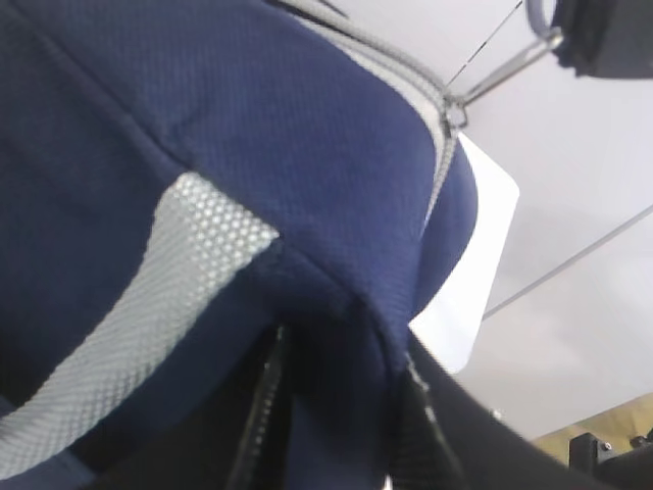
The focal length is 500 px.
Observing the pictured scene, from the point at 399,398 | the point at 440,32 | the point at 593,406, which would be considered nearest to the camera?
the point at 399,398

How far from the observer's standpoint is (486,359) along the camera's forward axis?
1.30 meters

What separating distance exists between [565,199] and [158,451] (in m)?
1.00

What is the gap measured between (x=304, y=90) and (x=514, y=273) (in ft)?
3.52

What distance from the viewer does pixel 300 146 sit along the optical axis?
0.335 feet

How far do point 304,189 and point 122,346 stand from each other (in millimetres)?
52

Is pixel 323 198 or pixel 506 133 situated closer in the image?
pixel 323 198

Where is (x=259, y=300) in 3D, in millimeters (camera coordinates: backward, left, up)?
(-98, 13, -14)

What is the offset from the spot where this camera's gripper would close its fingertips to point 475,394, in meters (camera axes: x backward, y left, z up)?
(-1.294, -0.415, -0.433)

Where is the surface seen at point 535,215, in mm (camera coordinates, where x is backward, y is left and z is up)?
(-993, -410, 25)

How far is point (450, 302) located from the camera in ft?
1.64

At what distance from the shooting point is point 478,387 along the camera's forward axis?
138.8 cm

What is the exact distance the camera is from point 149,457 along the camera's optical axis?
6.8cm

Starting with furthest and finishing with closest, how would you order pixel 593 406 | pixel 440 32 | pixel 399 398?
pixel 593 406 > pixel 440 32 > pixel 399 398

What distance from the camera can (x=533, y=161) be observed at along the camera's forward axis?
93.3 cm

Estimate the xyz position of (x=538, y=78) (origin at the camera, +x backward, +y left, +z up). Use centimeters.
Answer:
(-85.2, -35.6, 25.3)

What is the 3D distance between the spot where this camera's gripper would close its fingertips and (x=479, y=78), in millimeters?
878

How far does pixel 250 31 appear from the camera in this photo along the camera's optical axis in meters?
0.11

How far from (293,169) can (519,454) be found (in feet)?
0.20

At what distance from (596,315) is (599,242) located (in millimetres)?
201

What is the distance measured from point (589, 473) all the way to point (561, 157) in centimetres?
59.6

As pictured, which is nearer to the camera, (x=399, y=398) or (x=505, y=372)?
(x=399, y=398)

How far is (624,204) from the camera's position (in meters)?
0.92

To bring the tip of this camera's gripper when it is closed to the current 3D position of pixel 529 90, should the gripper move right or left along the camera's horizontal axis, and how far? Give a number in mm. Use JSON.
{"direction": "right", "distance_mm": 345}

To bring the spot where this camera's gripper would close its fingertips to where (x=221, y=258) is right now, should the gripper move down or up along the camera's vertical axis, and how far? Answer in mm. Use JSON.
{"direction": "up", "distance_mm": 26}

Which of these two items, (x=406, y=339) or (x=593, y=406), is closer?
(x=406, y=339)

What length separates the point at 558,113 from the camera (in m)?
0.87
